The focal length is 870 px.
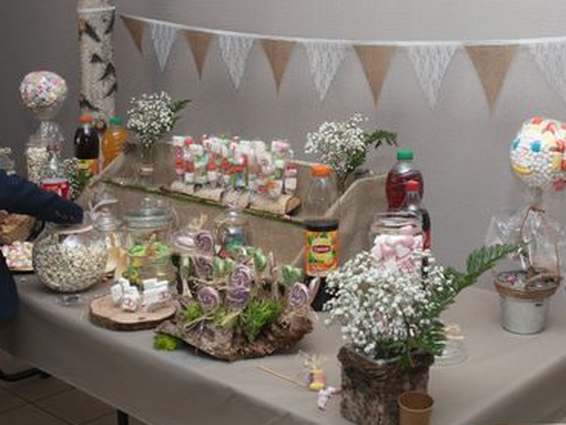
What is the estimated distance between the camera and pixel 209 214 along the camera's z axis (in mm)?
2792

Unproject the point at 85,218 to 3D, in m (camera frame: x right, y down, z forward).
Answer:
(-0.57, 0.02, 2.51)

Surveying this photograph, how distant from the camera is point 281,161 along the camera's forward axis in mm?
2688

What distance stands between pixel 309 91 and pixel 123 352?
1727mm

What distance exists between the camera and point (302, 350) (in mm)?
1970

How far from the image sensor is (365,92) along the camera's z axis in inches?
129

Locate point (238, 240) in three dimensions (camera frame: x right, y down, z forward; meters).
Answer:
(-0.12, 0.08, 2.45)

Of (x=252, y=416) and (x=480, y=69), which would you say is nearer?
(x=252, y=416)

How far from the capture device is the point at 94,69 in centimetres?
382

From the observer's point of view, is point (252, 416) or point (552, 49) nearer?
point (252, 416)

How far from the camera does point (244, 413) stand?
1.76 metres

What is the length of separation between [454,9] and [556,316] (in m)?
1.26

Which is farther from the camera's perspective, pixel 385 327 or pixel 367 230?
pixel 367 230

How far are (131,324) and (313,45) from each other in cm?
156

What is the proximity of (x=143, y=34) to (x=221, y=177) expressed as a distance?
140cm

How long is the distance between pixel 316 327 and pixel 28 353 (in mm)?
801

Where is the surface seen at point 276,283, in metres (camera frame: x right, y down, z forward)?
(-0.01, 0.16, 2.02)

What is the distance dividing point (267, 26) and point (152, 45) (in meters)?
0.73

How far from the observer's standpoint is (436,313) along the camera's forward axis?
1.56 m

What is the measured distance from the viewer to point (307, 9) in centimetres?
343

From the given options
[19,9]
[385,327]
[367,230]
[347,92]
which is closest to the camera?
[385,327]

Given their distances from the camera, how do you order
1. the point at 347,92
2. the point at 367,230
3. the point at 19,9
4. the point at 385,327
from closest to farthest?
the point at 385,327 < the point at 367,230 < the point at 347,92 < the point at 19,9

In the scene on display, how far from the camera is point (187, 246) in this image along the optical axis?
7.93 feet
